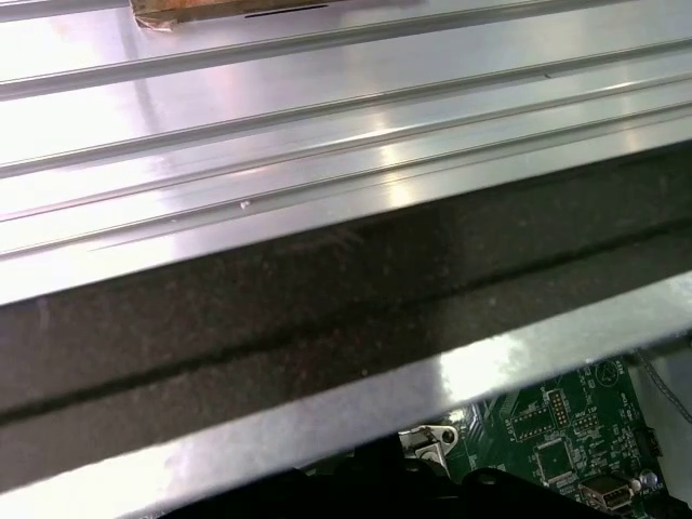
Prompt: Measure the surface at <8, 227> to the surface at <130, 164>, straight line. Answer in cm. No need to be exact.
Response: 6 cm

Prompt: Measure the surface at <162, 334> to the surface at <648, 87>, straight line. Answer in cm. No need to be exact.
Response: 32 cm

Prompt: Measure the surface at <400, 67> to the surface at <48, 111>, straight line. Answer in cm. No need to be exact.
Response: 17 cm

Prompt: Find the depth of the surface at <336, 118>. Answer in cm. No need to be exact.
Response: 22 cm

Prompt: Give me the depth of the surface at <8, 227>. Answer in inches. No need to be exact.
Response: 7 in

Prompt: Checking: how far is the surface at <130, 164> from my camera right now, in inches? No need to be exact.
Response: 8 in

